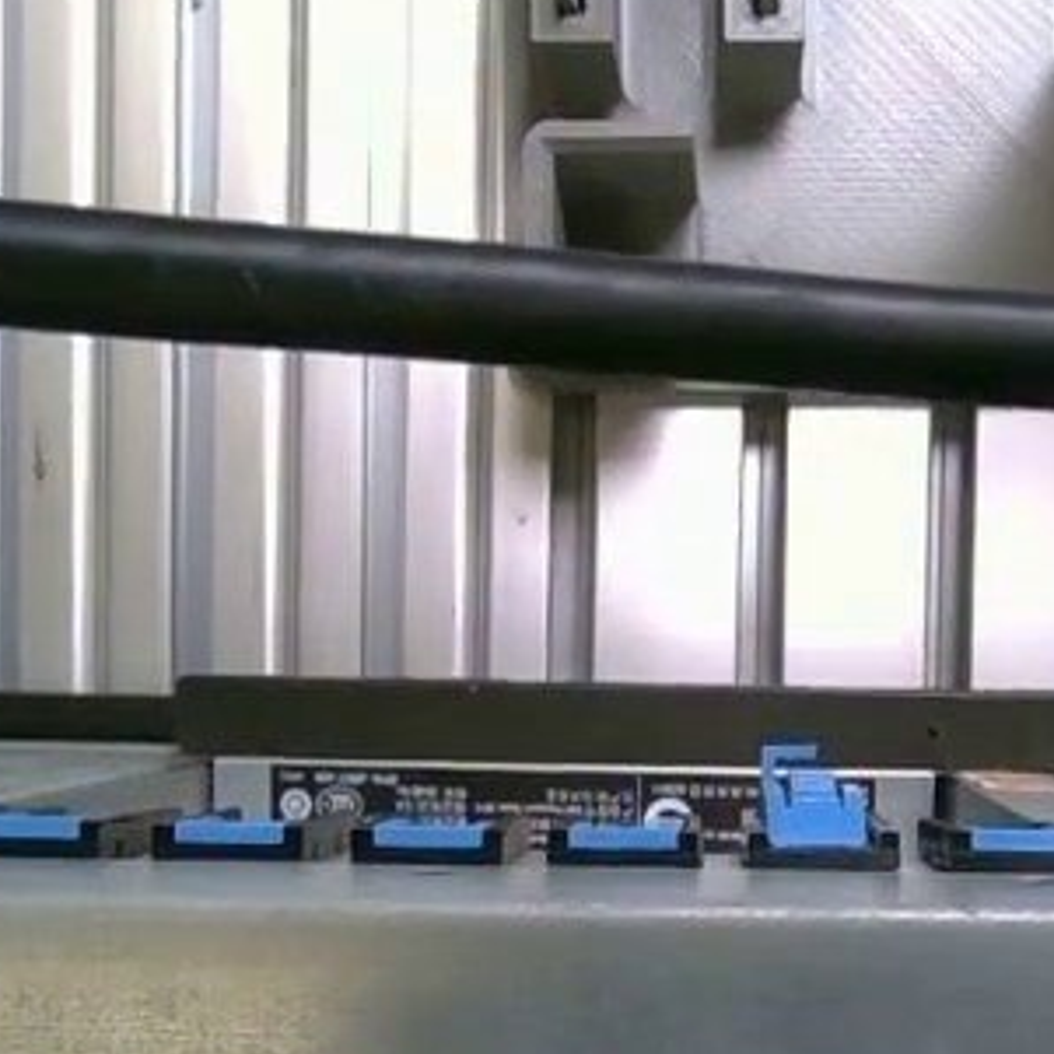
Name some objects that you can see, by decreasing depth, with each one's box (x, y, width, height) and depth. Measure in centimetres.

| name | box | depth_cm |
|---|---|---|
| black and blue clip | [151, 809, 199, 52] | 13.6 |
| black and blue clip | [350, 816, 179, 52] | 13.6 |
| black and blue clip | [546, 819, 158, 49] | 13.6 |

